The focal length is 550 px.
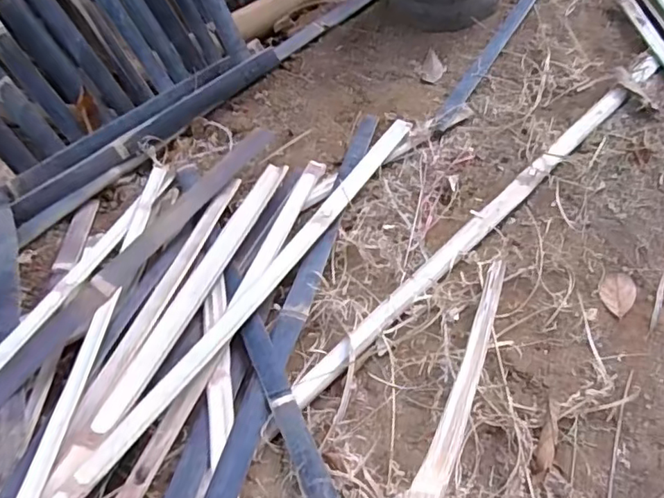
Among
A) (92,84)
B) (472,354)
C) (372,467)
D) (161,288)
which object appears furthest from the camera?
(92,84)

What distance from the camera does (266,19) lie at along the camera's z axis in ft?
4.111

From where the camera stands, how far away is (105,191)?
41.84 inches

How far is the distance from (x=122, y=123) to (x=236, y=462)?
701 millimetres

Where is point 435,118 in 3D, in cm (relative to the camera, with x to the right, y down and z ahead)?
(18.5, -22.8, 95.9)

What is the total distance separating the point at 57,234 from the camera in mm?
1023

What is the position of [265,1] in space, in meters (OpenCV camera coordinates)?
(-0.143, -0.560, 1.282)

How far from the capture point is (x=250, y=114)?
1.097 m

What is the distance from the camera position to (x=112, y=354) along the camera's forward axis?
767 millimetres

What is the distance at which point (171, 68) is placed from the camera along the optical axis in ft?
3.740

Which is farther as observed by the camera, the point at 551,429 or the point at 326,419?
the point at 326,419

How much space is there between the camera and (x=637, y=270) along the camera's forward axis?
72.9cm

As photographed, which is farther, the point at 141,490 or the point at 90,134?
the point at 90,134

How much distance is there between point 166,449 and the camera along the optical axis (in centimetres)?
68.7

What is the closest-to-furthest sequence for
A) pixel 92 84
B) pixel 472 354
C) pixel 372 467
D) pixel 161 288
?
pixel 472 354, pixel 372 467, pixel 161 288, pixel 92 84

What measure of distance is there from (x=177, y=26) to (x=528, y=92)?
26.89 inches

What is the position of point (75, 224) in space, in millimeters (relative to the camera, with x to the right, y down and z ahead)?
(-446, -43, 1039)

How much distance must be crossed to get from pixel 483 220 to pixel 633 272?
224mm

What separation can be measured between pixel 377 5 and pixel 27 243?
33.39 inches

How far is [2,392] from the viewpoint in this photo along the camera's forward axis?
2.564ft

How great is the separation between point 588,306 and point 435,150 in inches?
14.89

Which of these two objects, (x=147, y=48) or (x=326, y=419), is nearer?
(x=326, y=419)

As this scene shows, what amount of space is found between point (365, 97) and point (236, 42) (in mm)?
267
